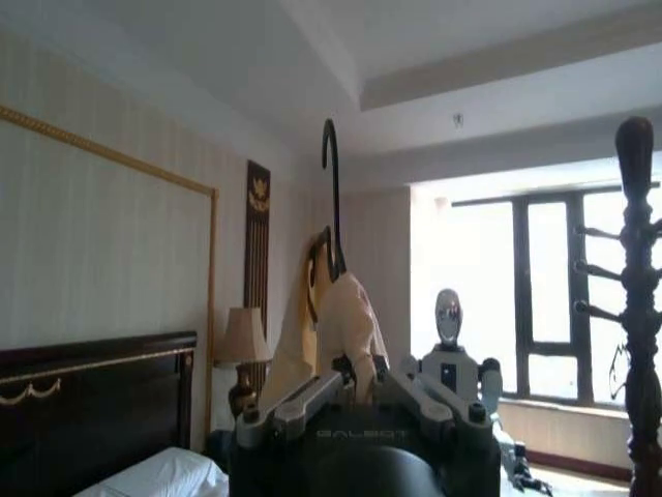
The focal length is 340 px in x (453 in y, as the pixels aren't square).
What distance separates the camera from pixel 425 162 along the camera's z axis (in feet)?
11.306

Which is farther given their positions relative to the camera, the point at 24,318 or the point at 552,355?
the point at 552,355

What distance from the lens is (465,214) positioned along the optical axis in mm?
4494

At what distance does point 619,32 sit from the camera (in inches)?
78.52

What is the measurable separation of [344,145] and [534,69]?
1.682 metres

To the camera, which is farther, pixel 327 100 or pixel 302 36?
pixel 327 100

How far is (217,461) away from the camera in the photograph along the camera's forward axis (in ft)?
7.130

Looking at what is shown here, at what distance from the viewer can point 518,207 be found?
13.966ft

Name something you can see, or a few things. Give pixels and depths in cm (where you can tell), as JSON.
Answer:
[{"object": "dark headboard", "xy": [93, 382], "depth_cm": 174.2}, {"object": "black hook", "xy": [336, 188]}]

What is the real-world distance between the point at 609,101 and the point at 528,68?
0.923 metres

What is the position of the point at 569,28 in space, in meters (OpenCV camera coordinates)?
(1.463, -1.058, 2.076)

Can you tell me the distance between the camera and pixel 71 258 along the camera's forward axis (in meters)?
1.706

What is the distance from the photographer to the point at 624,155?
1015 millimetres

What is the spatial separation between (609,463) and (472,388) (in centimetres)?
298.0

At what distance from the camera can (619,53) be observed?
202.9 centimetres

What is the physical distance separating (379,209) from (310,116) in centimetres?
125.2

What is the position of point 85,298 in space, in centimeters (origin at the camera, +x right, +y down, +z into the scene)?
(-131.5, 17.1, 176.0)

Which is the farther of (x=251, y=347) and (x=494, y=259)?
(x=494, y=259)
